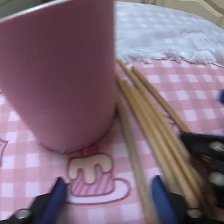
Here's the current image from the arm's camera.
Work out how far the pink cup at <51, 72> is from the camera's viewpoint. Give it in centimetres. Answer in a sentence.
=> From where the picture was taken, the pink cup at <51, 72> is about 6.8 cm away.
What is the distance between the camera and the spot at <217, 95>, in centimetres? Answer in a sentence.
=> The camera is separated from the spot at <217, 95> by 16.9 cm.
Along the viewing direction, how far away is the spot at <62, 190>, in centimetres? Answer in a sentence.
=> From the viewpoint of this photo, the spot at <62, 190> is 10.3 cm away.
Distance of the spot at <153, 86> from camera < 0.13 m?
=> nope
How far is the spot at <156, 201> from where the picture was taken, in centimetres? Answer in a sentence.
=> The camera is separated from the spot at <156, 201> by 9.7 cm.
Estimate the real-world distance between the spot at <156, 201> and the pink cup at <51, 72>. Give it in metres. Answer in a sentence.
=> distance from the spot at <156, 201> to the pink cup at <51, 72> is roughly 0.096 m
